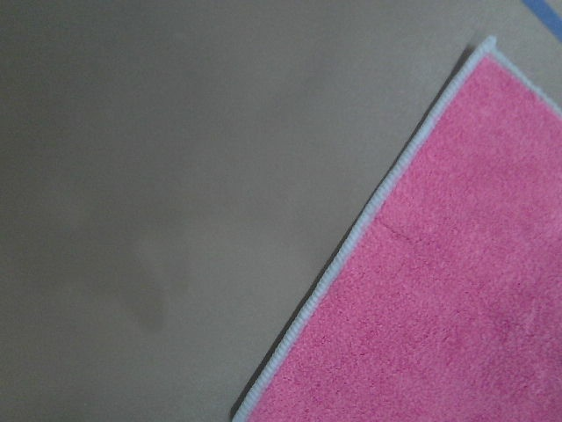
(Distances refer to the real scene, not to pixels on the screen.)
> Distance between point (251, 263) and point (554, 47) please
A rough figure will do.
approximately 0.20 m
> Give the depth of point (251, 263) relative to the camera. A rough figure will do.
approximately 0.19 m
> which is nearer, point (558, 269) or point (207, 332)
point (207, 332)
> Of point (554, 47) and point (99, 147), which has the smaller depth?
point (99, 147)
